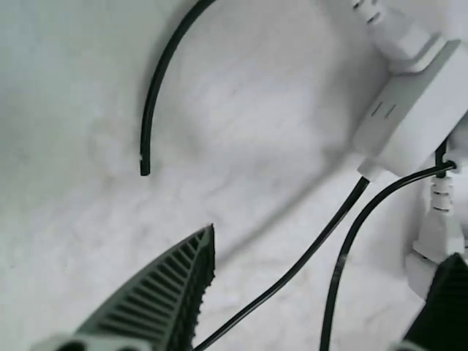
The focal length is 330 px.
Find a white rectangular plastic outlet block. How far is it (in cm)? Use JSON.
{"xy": [417, 110], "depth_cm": 12.3}
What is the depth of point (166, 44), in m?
0.143
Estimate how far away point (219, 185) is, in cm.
16.1
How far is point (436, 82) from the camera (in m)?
0.120
